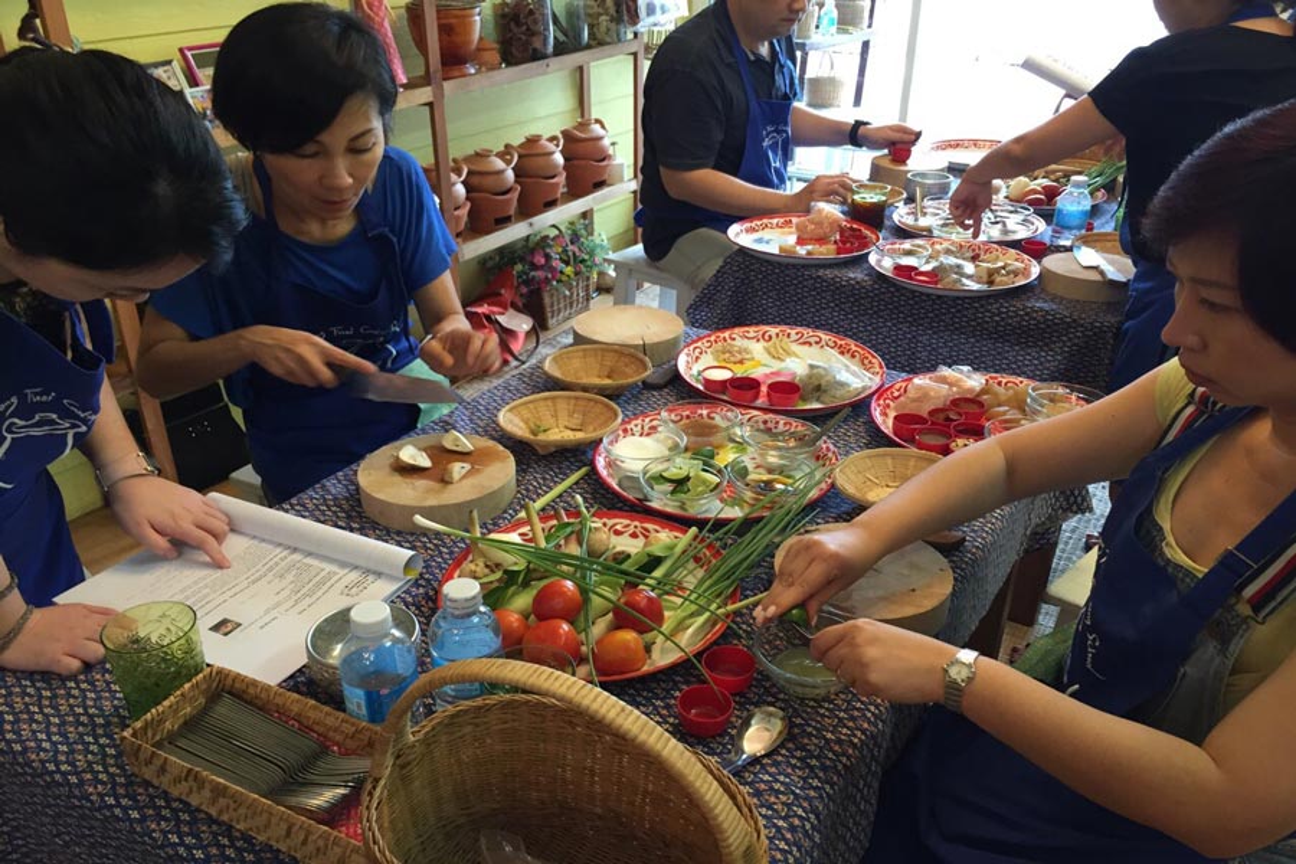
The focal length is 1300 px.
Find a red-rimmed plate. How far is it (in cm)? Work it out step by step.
Pixel: (630, 539)
Endpoints: (503, 527), (733, 602)
Size in the image = √((733 - 503)² + (602 - 527)²) = 242 px
True size ≈ 34.1 cm
Distance = focal length × true size / size in the image = 1300 × 34.1 / 242 = 183.2 cm
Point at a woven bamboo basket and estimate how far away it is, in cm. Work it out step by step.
Pixel: (559, 419)
Endpoints: (498, 422), (619, 416)
Size in the image = √((619 - 498)² + (422 - 416)²) = 121 px
True size ≈ 19.7 cm
Distance = focal length × true size / size in the image = 1300 × 19.7 / 121 = 211.7 cm
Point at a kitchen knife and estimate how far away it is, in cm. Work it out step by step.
Pixel: (399, 389)
Endpoints: (343, 382), (462, 398)
Size in the image = √((462 - 343)² + (398 - 382)²) = 120 px
True size ≈ 19.0 cm
Distance = focal length × true size / size in the image = 1300 × 19.0 / 120 = 205.8 cm
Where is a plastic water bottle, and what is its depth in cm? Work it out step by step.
Pixel: (461, 635)
Endpoints: (454, 703), (468, 579)
Size in the image = √((468 - 454)² + (703 - 579)²) = 125 px
True size ≈ 14.6 cm
Distance = focal length × true size / size in the image = 1300 × 14.6 / 125 = 151.8 cm
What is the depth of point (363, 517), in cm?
187.7
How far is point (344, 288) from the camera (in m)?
2.324
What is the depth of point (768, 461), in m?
1.954
